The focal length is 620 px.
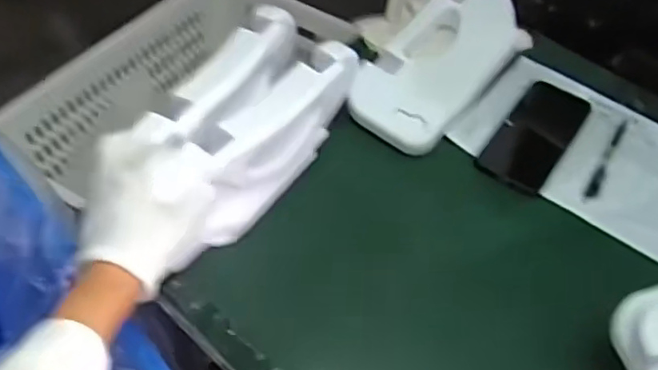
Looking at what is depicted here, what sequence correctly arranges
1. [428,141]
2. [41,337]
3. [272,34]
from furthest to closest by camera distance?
[428,141]
[272,34]
[41,337]

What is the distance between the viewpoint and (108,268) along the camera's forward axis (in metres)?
0.434

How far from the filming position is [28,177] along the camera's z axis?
2.171 feet

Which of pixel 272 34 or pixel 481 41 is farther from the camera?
pixel 481 41

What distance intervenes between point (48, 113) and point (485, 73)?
678 mm

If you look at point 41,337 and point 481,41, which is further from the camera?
point 481,41

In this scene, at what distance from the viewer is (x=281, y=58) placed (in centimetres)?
65.2

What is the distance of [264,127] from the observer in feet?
1.752

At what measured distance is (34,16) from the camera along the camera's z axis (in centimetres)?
239.1

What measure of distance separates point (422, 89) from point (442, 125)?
0.165ft

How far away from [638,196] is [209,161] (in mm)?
483

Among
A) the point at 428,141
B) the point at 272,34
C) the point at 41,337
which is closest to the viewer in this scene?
the point at 41,337

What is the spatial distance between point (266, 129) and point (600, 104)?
0.449 metres

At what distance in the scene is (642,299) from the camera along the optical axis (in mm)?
483

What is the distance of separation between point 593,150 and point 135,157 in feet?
1.666

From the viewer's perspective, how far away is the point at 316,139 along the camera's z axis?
2.116ft

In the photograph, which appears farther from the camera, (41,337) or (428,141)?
(428,141)

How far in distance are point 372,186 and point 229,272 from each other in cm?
17.3

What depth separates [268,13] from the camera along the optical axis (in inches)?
25.23

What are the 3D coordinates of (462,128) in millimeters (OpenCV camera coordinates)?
(154, -65, 703)

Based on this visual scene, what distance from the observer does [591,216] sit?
653 mm

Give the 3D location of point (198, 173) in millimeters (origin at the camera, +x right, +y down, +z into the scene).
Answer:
(-102, -8, 497)

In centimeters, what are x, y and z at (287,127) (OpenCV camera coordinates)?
(-3.6, -5.1, 55.4)
